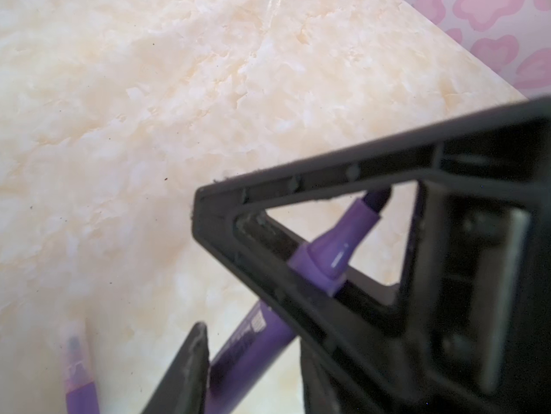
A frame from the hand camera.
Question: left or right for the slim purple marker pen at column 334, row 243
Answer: right

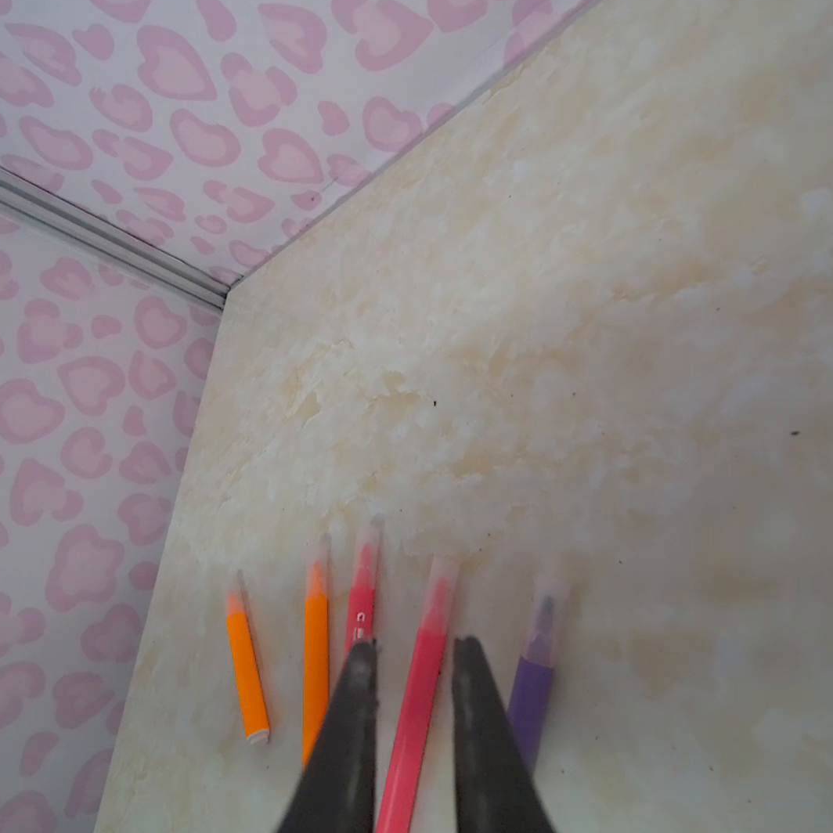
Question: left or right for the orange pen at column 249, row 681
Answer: left

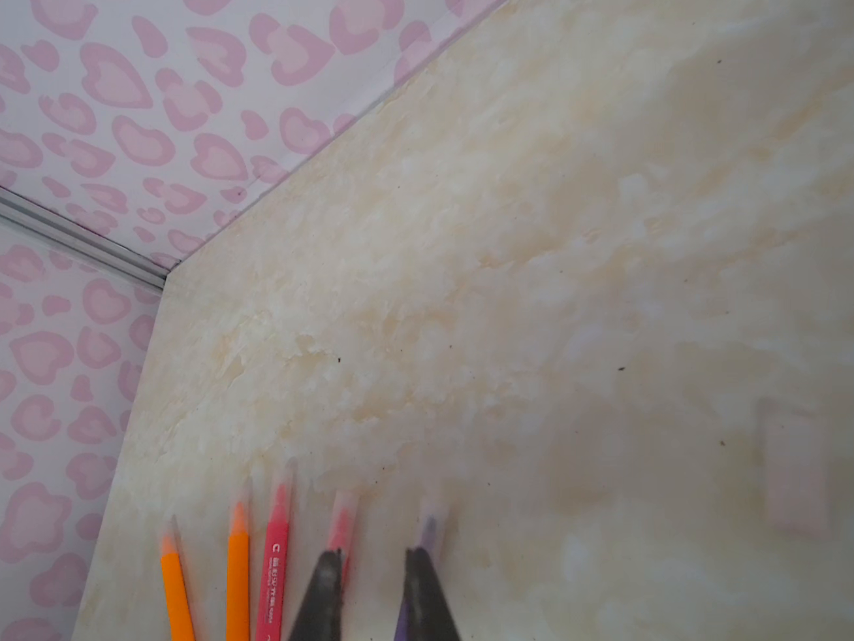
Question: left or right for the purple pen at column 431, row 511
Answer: right

